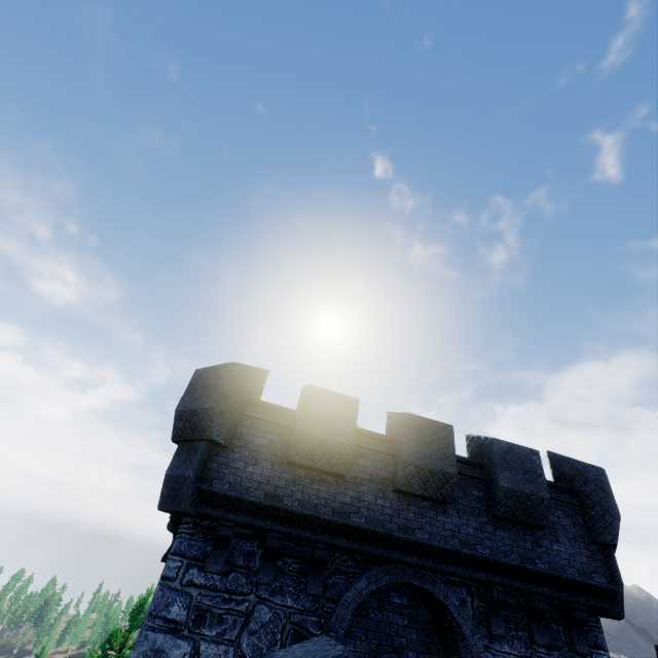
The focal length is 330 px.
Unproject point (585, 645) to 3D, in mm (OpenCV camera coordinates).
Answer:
(5537, 6824, 7102)

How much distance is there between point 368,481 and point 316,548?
1748 millimetres

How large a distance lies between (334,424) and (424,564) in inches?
135

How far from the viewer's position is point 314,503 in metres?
7.02

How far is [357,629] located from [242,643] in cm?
272

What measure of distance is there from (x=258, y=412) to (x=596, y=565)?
883 cm

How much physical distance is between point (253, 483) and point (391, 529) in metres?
3.12

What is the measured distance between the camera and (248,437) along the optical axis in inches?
293

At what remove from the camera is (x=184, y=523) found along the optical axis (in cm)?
677

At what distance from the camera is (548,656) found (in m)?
6.94

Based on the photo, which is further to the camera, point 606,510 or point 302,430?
point 606,510

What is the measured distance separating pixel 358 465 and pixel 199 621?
4.06 meters

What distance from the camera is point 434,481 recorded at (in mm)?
7559

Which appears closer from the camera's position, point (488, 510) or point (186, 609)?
point (186, 609)

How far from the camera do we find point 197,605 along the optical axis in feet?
19.6

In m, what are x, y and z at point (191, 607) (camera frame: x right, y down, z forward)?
(-2.48, 5.03, 5.95)

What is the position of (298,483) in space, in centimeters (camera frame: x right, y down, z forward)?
(-66, 337, 716)

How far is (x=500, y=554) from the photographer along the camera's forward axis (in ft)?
24.3

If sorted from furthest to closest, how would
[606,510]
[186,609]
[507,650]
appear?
[606,510] > [507,650] > [186,609]

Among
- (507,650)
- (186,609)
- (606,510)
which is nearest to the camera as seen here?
(186,609)

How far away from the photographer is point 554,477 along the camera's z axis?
9234 mm

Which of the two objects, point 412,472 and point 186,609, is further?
point 412,472

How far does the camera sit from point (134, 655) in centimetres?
553
